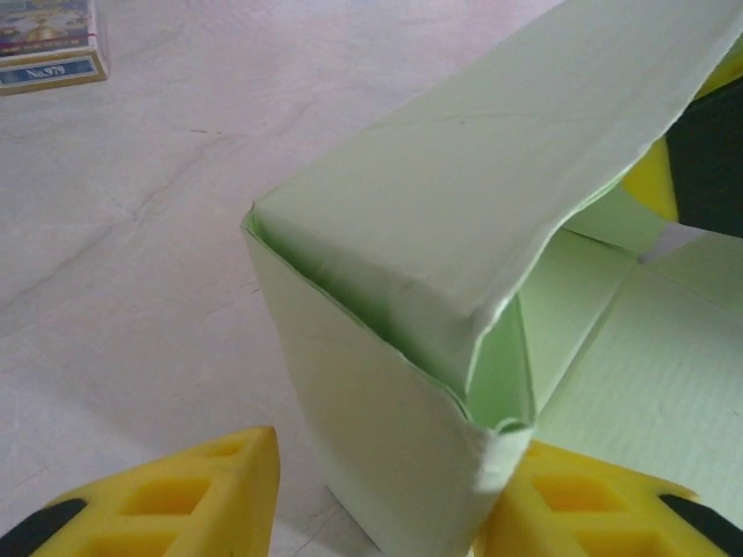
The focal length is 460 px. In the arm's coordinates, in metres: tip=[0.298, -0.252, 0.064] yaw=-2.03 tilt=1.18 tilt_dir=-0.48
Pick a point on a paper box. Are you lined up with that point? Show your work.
Paper box: pixel (463, 209)
Going straight down, the gripper lands at: (368, 452)
Error right in the picture ≈ 0.011 m
Error up in the picture ≈ 0.016 m
Picture right, in the arm's axes = (cos(yaw), sin(yaw)) = (cos(-2.03), sin(-2.03)) = (-0.443, -0.896)
Picture up, in the arm's axes = (-sin(yaw), cos(yaw)) = (0.896, -0.443)
Move = error right × picture right + error up × picture up = 0.011 × (-0.443, -0.896) + 0.016 × (0.896, -0.443) = (0.009, -0.017) m
Goal = tip + move = (0.298, -0.252) + (0.009, -0.017) = (0.307, -0.269) m
Length of the move = √(0.009² + (-0.017)²) = 0.019 m
Lined up (within 0.02 m)? 0.019 < 0.02, so yes
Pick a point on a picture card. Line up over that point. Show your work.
Picture card: pixel (45, 46)
Going straight down, the gripper lands at: (368, 452)
Error right in the picture ≈ -0.183 m
Error up in the picture ≈ 0.239 m
Picture right, in the arm's axes = (cos(yaw), sin(yaw)) = (cos(-2.03), sin(-2.03)) = (-0.443, -0.896)
Picture up, in the arm's axes = (-sin(yaw), cos(yaw)) = (0.896, -0.443)
Move = error right × picture right + error up × picture up = -0.183 × (-0.443, -0.896) + 0.239 × (0.896, -0.443) = (0.295, 0.058) m
Goal = tip + move = (0.298, -0.252) + (0.295, 0.058) = (0.593, -0.194) m
Length of the move = √(0.295² + 0.058²) = 0.301 m
Lined up before the move (within 0.02 m)? 0.301 ≥ 0.02, so no
